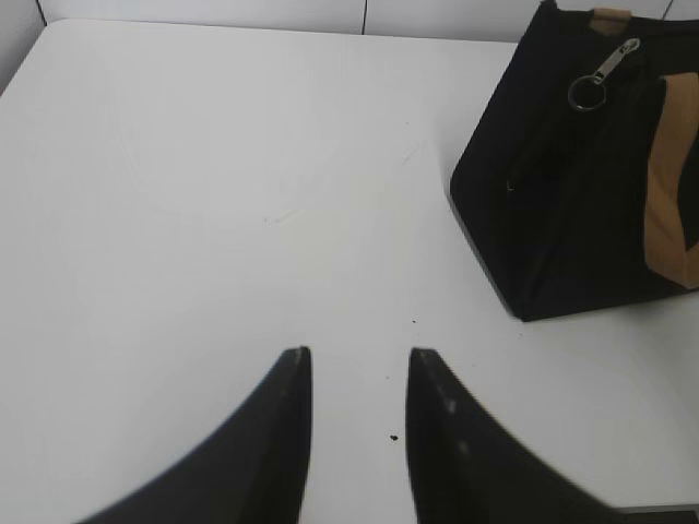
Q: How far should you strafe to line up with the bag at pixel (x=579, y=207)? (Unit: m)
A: 0.129 metres right
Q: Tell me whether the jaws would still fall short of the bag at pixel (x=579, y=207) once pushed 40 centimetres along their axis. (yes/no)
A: no
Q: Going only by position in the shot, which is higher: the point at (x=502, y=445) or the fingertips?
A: the fingertips
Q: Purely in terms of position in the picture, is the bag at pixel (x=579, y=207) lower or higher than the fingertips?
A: higher
